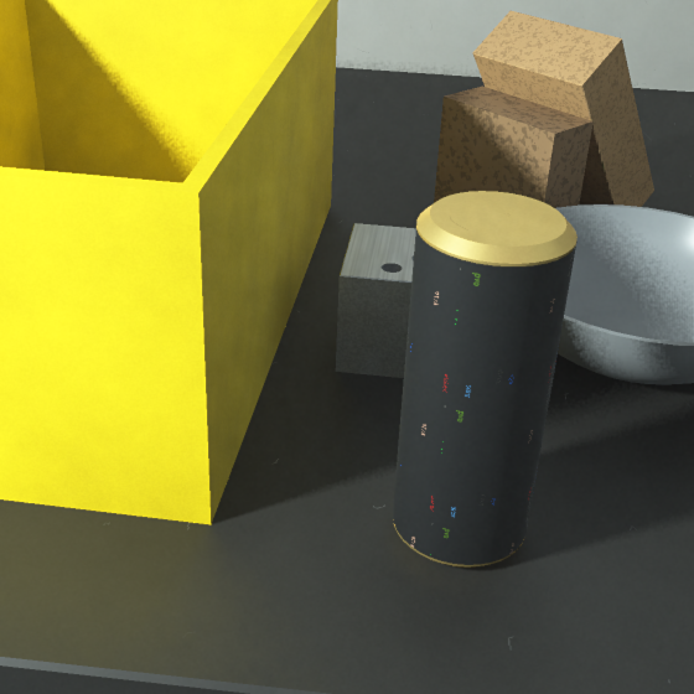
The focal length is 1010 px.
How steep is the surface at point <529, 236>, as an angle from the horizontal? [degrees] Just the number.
0
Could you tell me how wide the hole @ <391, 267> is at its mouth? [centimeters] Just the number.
1.0
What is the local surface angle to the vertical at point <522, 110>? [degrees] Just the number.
90
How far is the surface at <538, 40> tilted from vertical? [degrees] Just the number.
57
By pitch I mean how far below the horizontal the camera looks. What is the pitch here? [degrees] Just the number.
31
